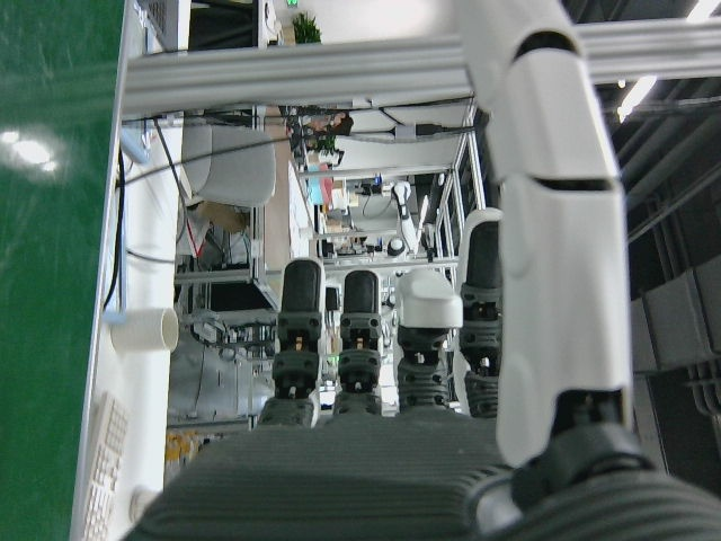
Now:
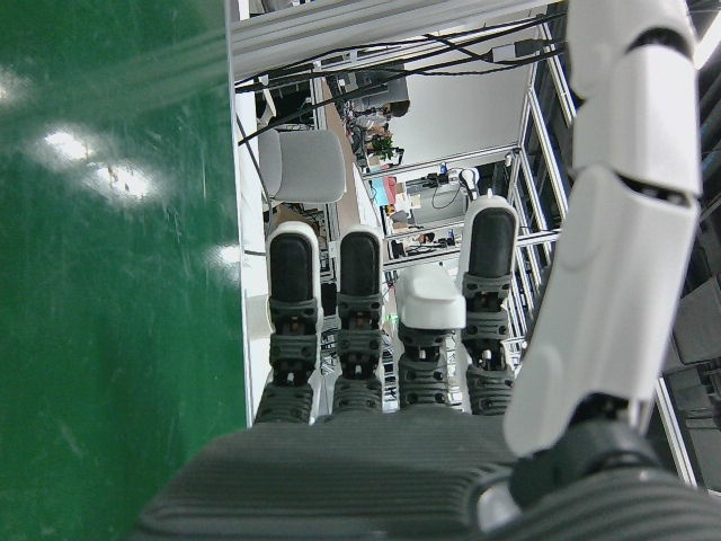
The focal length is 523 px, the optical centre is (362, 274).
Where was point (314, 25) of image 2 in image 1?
[222, 76]
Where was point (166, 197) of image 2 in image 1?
out of view
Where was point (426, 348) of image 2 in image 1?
moved
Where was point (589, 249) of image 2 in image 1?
moved
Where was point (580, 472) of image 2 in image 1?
on the gripper
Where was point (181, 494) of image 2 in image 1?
on the gripper
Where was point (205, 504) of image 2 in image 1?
on the gripper
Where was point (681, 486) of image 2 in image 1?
on the gripper
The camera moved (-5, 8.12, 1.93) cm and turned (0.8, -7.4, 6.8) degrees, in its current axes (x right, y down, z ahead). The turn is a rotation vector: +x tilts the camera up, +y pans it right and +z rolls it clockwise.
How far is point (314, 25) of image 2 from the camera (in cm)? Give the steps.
Match in image 1: (222, 76)
Lens distortion: small
Without the rotation = (222, 76) rotated by (-0.8, 7.4, -6.8) degrees = (272, 103)
Shift in y = 103 − 25 = 78 px
Pixels from centre = 103 − 274 = -171 px
Depth = (focal length × move down − pixels from centre × move ahead) ÷ shift = (523 × 8.12 − (-171) × 1.93) ÷ 78 = (4246.76 − (-330.03)) ÷ 78 = 4576.79 ÷ 78 = 58.7 cm
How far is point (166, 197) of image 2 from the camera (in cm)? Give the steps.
Match in image 1: out of view, so can't triangulate
Depth by eye ≈ 26.9 cm
